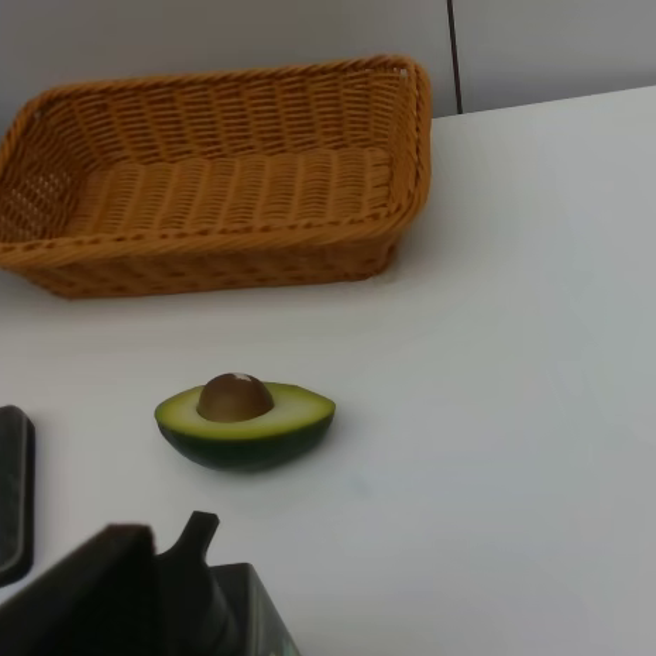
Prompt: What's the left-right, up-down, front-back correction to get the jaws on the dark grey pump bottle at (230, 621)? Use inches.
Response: left: 2.8 inches / down: 4.7 inches / forward: 5.1 inches

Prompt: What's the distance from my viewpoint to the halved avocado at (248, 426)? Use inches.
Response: 16.9 inches

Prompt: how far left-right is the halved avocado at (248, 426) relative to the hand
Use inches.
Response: left: 3.7 inches

